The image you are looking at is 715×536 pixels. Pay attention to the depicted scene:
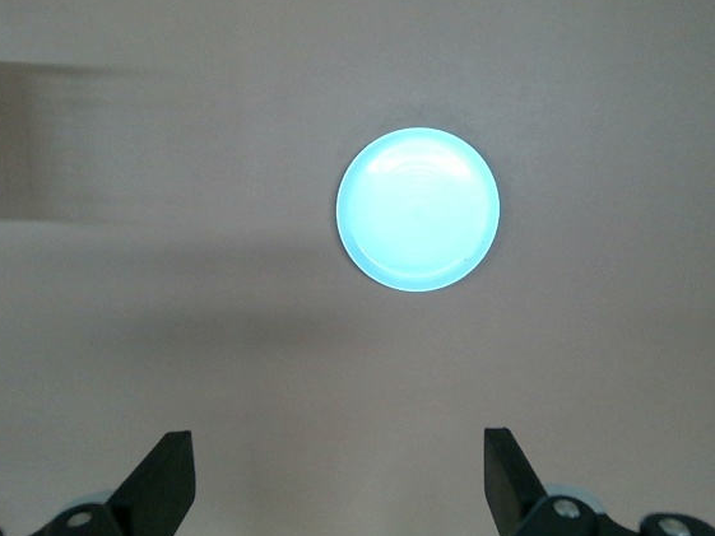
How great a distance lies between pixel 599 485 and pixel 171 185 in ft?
2.115

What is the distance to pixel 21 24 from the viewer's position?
1.752ft

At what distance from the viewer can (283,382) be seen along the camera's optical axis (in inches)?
23.66

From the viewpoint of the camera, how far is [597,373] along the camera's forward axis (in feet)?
1.965

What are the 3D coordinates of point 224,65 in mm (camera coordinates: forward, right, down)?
(541, -146, -223)

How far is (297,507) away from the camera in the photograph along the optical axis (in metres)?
0.628

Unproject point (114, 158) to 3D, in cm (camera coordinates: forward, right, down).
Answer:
(55.8, -27.4, -12.3)

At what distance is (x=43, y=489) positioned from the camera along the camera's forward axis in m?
0.621

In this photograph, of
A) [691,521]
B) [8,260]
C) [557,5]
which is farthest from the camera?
[8,260]

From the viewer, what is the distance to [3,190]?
0.562m

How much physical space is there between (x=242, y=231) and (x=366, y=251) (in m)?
0.144

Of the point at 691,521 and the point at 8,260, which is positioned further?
the point at 8,260

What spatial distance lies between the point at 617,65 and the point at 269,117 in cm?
39.6

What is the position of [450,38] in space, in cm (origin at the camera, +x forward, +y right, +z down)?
(53.6, 10.3, -25.4)

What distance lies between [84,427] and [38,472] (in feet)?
0.277

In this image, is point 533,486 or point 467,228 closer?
point 533,486

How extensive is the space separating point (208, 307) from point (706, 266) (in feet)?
1.960

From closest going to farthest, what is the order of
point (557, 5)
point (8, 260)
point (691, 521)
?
point (691, 521), point (557, 5), point (8, 260)

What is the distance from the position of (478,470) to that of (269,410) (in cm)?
27.3

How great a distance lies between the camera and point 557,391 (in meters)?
0.603

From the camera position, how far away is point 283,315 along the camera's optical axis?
1.927 feet

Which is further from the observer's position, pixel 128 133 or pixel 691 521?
pixel 128 133

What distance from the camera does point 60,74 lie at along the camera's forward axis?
543 millimetres
